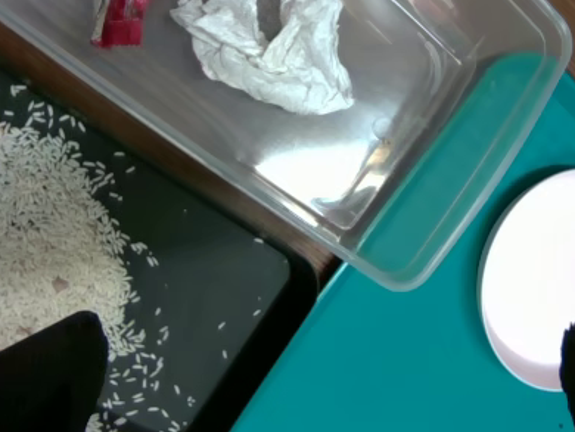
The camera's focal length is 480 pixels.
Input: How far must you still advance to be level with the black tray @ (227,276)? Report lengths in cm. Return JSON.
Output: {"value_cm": 19.2}
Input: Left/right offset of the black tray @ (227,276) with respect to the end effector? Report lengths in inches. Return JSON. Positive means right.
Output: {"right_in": -2.9}
